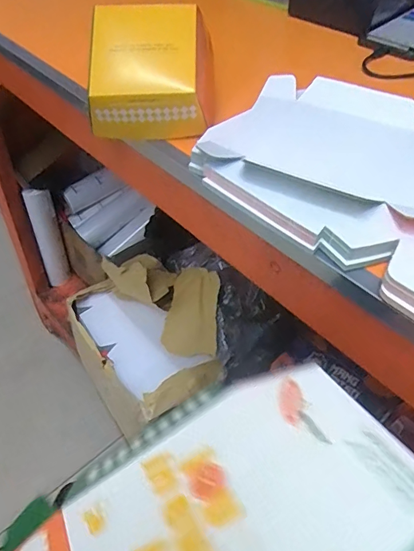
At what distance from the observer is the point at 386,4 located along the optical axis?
1.856 ft

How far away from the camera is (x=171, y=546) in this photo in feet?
0.62

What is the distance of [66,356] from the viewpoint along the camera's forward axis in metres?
1.21

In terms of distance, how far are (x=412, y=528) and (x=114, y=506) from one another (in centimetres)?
12.8

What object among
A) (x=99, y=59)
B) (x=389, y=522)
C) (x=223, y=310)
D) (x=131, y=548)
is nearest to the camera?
(x=389, y=522)

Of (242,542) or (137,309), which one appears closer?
(242,542)

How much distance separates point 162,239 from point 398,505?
87.7 centimetres

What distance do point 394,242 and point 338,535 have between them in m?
0.18

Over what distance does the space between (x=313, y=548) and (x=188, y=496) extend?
0.192 ft

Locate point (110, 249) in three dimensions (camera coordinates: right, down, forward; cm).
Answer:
(-24.0, -6.7, 109.8)

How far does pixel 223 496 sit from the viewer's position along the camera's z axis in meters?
0.20

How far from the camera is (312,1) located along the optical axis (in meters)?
0.59

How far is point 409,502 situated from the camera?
181 mm

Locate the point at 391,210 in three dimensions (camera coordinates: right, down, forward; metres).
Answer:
(0.126, -0.045, 0.307)

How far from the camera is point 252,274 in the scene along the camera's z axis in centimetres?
38.4

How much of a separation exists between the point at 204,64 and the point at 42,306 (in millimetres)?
1010

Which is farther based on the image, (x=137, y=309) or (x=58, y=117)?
(x=137, y=309)

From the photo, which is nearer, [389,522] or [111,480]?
[389,522]

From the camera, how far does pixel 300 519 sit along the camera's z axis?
181 mm

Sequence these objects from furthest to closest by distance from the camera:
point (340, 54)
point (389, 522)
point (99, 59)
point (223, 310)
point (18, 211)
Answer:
1. point (18, 211)
2. point (223, 310)
3. point (340, 54)
4. point (99, 59)
5. point (389, 522)

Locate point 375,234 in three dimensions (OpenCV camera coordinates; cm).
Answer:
(10.9, -2.7, 29.0)

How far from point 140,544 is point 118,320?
0.76m

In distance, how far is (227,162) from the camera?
342mm
